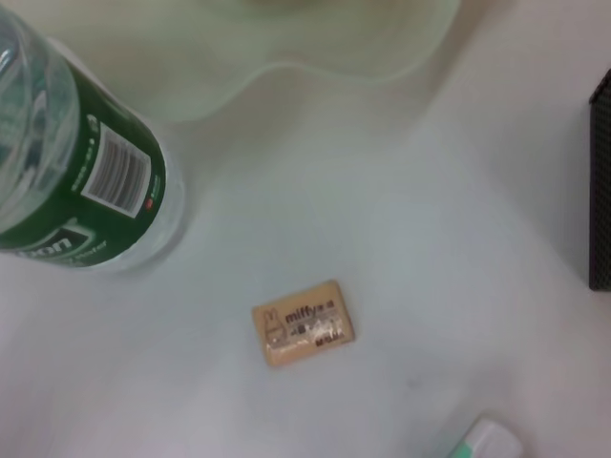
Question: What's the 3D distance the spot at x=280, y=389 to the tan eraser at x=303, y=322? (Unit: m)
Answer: 0.027 m

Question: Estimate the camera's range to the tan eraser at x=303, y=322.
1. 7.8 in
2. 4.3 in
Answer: 1

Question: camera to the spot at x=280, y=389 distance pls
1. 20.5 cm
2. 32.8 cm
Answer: 1

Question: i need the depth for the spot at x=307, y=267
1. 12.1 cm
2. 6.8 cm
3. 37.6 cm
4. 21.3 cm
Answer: 4

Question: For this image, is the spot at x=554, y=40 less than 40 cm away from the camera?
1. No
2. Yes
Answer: 2

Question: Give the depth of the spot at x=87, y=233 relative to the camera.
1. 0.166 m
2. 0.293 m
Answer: 1

